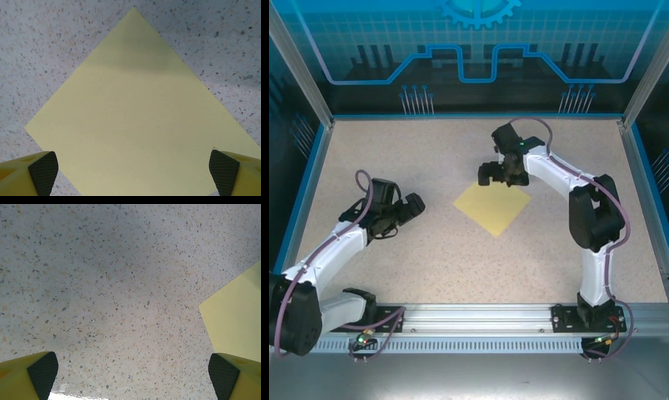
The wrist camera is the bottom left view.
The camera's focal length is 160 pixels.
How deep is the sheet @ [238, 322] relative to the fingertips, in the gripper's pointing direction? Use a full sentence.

The remaining forward travel before the fingers are even with the sheet @ [238, 322] is 0.160 meters.

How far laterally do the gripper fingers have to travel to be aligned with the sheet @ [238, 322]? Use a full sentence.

To be in line with the sheet @ [238, 322], the fingertips should slide 0.182 meters to the right.

